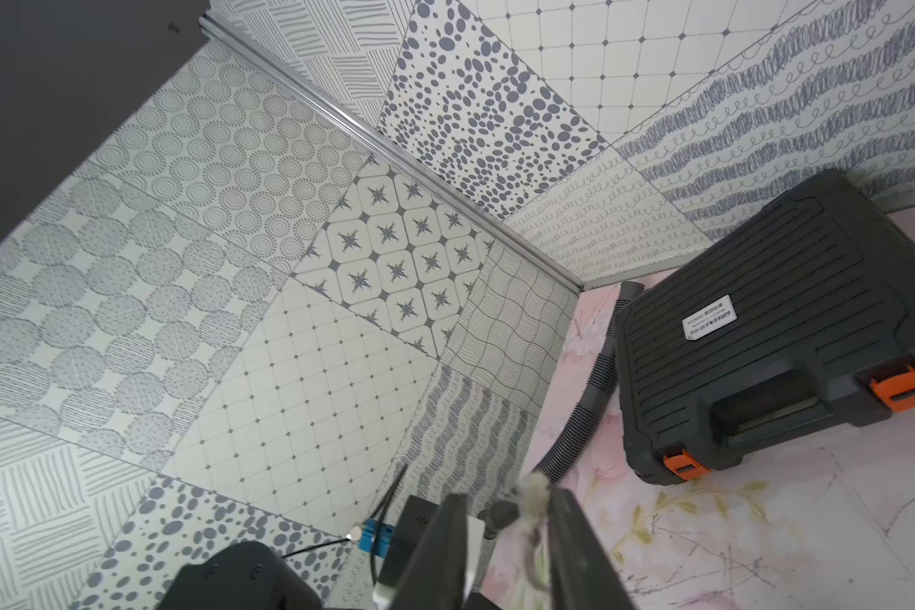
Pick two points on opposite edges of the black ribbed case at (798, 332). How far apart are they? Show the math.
True size ≈ 27.5 cm
Edges: (760, 210), (828, 427)
Size in the image = √((828 - 760)² + (427 - 210)²) = 227 px
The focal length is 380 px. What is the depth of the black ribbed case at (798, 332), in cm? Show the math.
Depth = focal length × true size / size in the image = 380 × 27.5 / 227 = 46.0 cm
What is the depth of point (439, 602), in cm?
6.3
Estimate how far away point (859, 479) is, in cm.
37.4
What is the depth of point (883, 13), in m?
0.347
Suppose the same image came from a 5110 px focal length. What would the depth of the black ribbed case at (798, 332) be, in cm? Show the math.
Depth = focal length × true size / size in the image = 5110 × 27.5 / 227 = 619.1 cm
